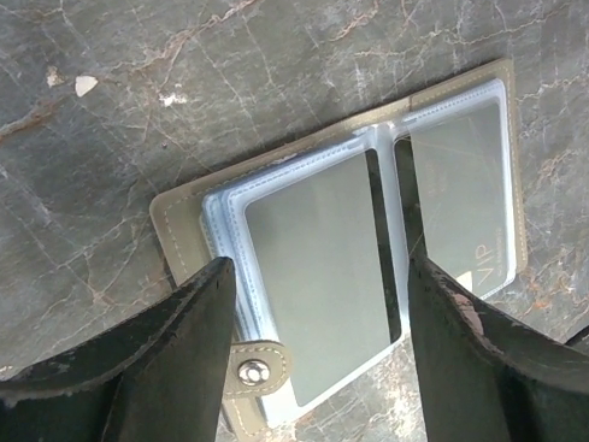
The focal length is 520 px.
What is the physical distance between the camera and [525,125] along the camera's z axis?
234 millimetres

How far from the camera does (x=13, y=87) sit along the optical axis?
13.3cm

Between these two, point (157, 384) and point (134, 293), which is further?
point (134, 293)

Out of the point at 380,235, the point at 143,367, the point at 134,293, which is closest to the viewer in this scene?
the point at 143,367

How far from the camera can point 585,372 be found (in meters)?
0.067

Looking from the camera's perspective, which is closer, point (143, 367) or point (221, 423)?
point (143, 367)

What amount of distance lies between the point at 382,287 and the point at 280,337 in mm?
46

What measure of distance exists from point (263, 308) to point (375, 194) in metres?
0.056

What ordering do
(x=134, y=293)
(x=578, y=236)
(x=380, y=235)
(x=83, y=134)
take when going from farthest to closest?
(x=578, y=236), (x=380, y=235), (x=134, y=293), (x=83, y=134)

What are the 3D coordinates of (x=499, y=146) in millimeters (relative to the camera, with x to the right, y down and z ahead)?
(84, -31, 209)

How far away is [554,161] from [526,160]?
2.3 centimetres

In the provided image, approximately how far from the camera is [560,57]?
0.233 m

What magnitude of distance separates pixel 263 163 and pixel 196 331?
7.8 centimetres

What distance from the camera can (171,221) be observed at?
0.158m

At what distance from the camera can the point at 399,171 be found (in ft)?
0.614

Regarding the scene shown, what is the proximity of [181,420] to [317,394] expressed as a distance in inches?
4.33

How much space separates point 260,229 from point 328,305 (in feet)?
0.142

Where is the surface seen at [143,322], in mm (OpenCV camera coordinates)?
(-27, 18, 97)

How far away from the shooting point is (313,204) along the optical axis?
0.172 metres

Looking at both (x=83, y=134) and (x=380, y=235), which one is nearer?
(x=83, y=134)

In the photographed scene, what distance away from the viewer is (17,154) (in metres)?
0.137

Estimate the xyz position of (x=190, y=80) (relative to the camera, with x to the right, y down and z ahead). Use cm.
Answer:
(-3.0, -4.1, 15.3)

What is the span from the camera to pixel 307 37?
168 millimetres
